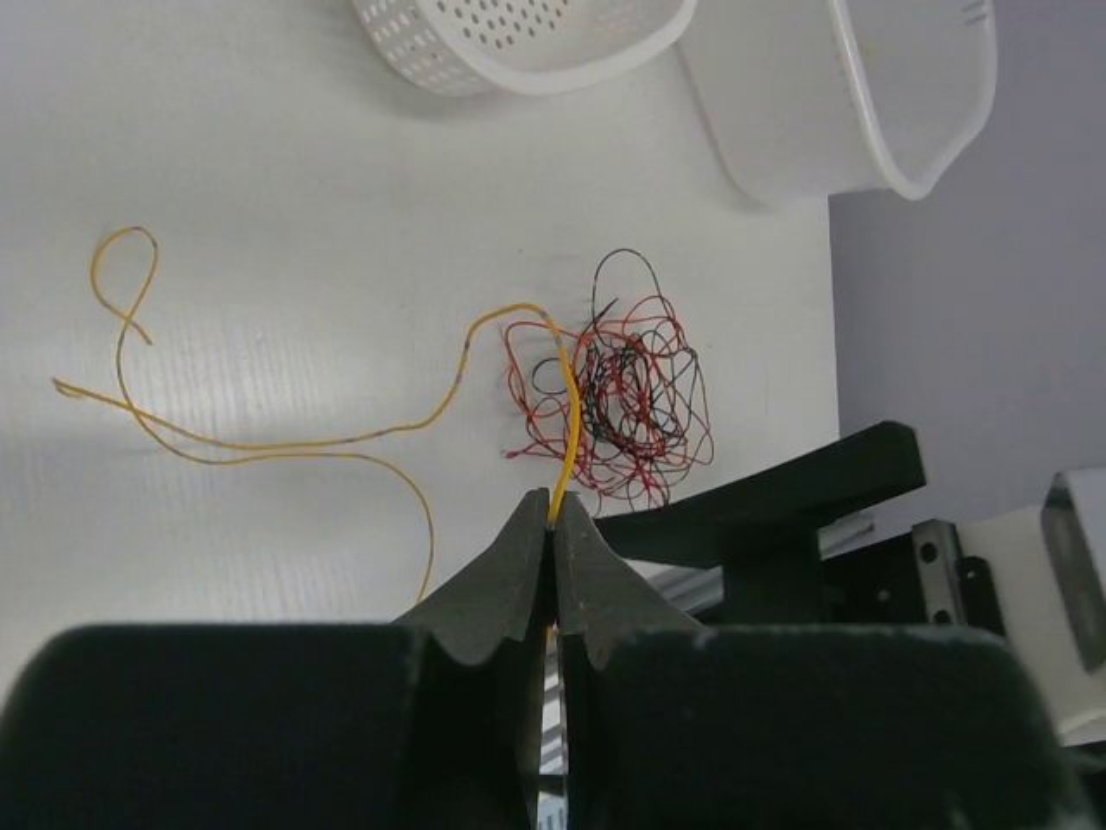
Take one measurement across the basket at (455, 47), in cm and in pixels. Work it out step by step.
Physical size: about 17.7 cm
Edges: (379, 48), (664, 48)
Apparent size = 664 - 379 = 285 px
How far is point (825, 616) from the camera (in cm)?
21.3
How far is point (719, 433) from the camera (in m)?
0.605
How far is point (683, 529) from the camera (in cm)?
22.1
